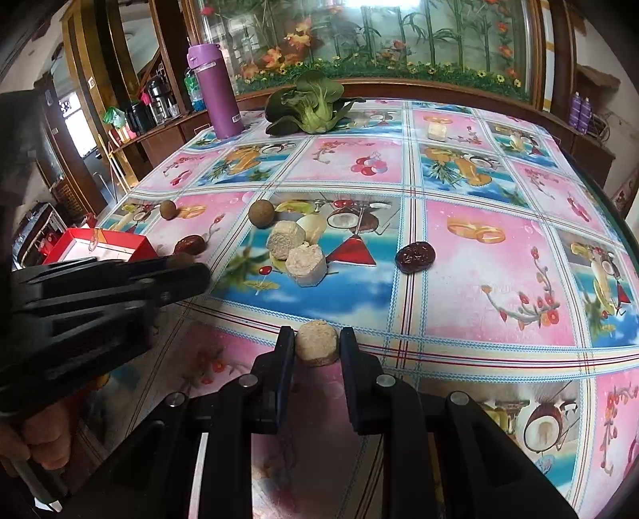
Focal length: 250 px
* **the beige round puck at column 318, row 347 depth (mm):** 112
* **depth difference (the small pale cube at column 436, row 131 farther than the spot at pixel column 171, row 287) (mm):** 165
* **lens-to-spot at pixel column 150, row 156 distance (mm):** 1267
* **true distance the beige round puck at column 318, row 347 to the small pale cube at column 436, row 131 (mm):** 327
